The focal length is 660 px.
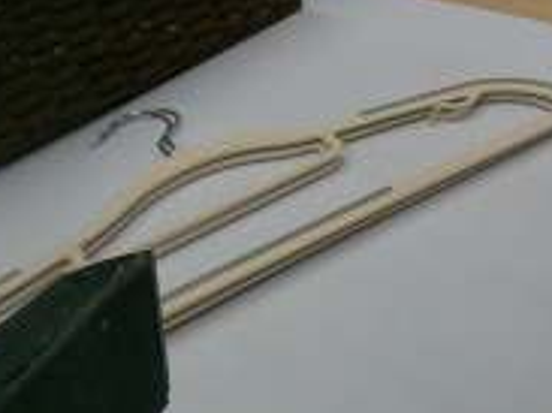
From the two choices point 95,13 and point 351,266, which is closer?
point 351,266

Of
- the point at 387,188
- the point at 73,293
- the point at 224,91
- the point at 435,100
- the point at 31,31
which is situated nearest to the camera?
the point at 73,293

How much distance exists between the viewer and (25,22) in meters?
0.431

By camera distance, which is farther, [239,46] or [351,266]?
[239,46]

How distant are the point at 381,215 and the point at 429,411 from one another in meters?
0.117

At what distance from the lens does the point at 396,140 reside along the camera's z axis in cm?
38.2

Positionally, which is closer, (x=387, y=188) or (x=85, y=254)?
(x=387, y=188)

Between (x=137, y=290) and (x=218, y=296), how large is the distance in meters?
0.226

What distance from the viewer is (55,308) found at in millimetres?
80

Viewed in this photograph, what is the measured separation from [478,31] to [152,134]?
24.0cm

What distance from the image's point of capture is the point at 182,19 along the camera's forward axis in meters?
0.492

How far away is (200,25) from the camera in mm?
502

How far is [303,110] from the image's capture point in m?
0.432

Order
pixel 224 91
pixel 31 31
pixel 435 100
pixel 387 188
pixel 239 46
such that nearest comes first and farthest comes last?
pixel 387 188
pixel 435 100
pixel 31 31
pixel 224 91
pixel 239 46

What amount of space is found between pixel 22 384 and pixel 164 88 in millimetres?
446

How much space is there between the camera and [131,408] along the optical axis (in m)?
0.085

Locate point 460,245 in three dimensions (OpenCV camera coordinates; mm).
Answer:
(88, 19, 302)

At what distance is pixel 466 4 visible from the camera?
1.811ft

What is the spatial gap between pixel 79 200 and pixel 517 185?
249 millimetres

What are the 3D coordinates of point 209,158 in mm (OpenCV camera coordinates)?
(-37, -28, 403)

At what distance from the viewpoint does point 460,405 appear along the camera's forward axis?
0.236 meters

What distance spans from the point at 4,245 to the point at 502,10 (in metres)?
0.406

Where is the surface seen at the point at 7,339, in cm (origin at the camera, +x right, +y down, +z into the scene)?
(-2.7, 1.4, 7.4)
